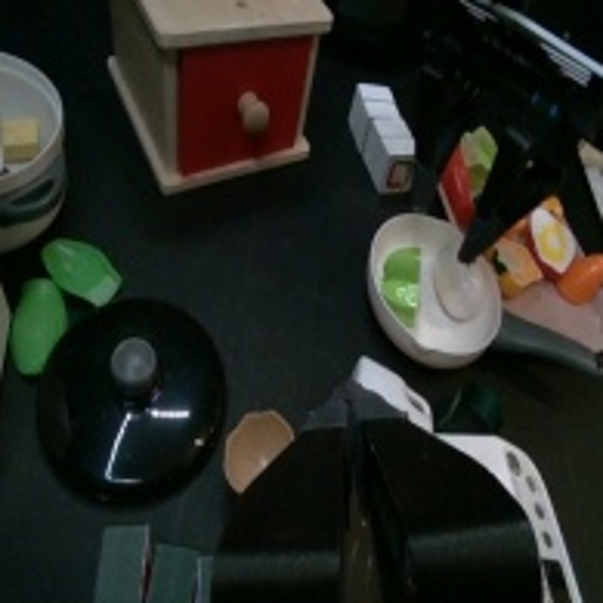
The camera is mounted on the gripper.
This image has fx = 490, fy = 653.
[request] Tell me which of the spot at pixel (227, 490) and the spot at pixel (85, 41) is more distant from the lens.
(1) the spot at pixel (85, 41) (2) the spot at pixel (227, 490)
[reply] (1)
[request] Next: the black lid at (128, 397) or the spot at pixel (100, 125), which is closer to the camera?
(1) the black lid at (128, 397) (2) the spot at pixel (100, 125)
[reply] (1)
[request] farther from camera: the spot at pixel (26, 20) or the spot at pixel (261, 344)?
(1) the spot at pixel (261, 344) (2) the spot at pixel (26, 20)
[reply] (2)
